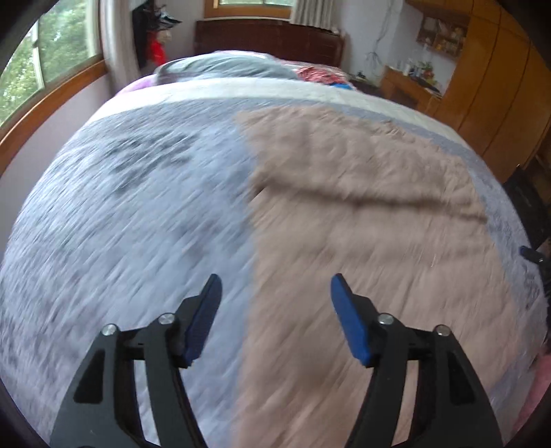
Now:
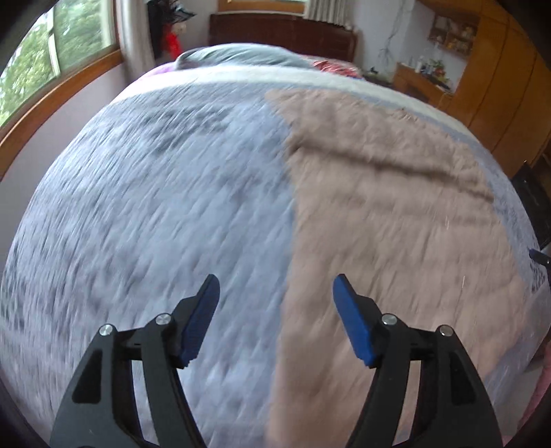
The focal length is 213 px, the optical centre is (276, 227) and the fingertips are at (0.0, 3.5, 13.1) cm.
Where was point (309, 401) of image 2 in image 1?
out of view
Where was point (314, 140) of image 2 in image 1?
[282, 177]
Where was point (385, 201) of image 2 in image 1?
[362, 248]
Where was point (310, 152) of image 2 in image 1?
[277, 191]
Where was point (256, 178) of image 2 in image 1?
[216, 226]
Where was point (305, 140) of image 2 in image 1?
[271, 177]
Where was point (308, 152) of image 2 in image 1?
[275, 191]
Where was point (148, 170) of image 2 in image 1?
[111, 212]
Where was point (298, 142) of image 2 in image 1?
[262, 181]
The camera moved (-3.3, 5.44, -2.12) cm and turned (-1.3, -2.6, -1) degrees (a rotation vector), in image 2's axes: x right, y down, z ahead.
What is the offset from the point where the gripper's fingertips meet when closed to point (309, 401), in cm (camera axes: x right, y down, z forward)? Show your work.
Match in image 1: out of view, so can't triangulate
Depth by eye ~ 13.3 cm
Right of the camera ~ 2.8 cm
Down from the camera ~ 14.6 cm
From the fingertips = (right, down, depth) - fingertips = (2.8, 14.6, 13.3) - (0.0, 3.5, 13.1) = (2.8, 11.1, 0.2) cm
Would closing now pinch that exact spot? no
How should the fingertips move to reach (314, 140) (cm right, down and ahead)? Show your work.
Match in image 1: (282, 177)
Lens distortion: too large to triangulate
Depth by eye ~ 30.9 cm
Right of the camera ~ 6.0 cm
Down from the camera ~ -13.5 cm
From the fingertips = (right, down, depth) - fingertips = (6.0, -13.5, 30.9) - (0.0, 3.5, 13.1) = (6.0, -17.0, 17.8) cm
Would closing now pinch that exact spot? no
